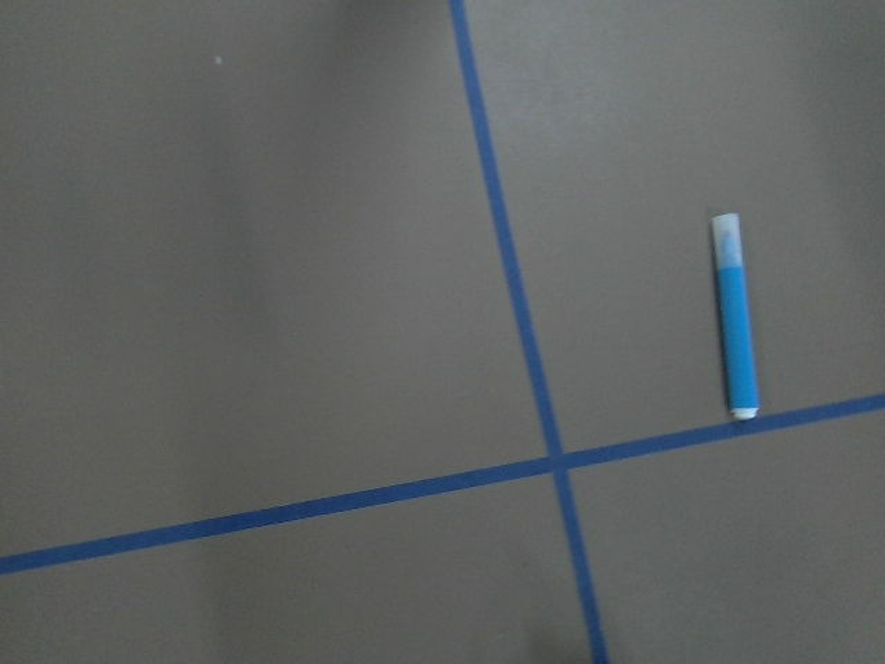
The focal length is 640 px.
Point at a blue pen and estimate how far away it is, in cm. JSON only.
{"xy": [726, 224], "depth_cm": 42.7}
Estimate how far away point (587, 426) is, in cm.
40.7
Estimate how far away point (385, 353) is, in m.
0.40
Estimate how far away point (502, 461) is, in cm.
40.2
